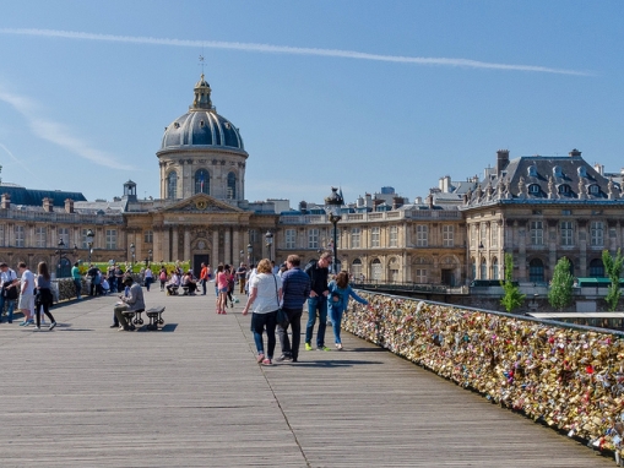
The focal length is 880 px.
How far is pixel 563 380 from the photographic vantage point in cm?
923

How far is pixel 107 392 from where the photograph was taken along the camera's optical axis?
1164 centimetres

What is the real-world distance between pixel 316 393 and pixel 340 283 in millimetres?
5873

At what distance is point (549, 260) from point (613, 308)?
39.8 feet

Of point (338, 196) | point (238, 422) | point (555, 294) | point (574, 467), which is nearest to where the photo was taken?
point (574, 467)

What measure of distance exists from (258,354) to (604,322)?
131 ft

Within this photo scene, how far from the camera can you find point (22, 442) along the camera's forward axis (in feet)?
28.0

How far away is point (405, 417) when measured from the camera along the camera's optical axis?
10091mm

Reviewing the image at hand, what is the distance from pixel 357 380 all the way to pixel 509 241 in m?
67.1

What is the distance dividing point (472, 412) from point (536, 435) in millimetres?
1337

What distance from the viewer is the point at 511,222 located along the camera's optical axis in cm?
7782

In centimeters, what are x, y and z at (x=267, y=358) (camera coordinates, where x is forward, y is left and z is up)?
(1472, 74, -208)

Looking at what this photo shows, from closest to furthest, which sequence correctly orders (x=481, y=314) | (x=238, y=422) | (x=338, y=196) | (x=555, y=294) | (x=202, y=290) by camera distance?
(x=238, y=422) < (x=481, y=314) < (x=338, y=196) < (x=202, y=290) < (x=555, y=294)

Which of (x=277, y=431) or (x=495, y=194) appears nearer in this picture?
(x=277, y=431)

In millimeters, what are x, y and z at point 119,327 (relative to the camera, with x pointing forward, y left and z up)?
(22875, 5030, -2452)

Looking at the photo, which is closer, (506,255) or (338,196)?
(338,196)

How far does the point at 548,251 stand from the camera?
7851cm

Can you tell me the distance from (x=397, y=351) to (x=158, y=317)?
9030 millimetres

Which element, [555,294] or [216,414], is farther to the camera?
[555,294]

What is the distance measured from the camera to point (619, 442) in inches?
311

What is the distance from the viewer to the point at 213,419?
977 centimetres

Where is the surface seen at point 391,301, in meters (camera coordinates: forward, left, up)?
(16.83, -1.51, -1.29)

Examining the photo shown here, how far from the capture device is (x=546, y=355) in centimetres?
956
